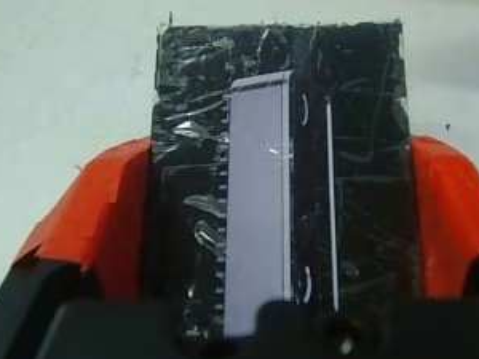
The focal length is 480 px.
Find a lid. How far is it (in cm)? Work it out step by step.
Pixel: (277, 169)
Endpoints: (149, 184), (412, 179)
Apparent span = √((412 - 149)² + (184 - 179)²) = 263 px
True span ≈ 5.9 cm
Distance from the camera = focal length · true span / apparent span = 480 · 5.9 / 263 = 10.8 cm
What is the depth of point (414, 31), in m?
0.20
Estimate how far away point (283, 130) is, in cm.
11.0
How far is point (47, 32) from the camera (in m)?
0.19
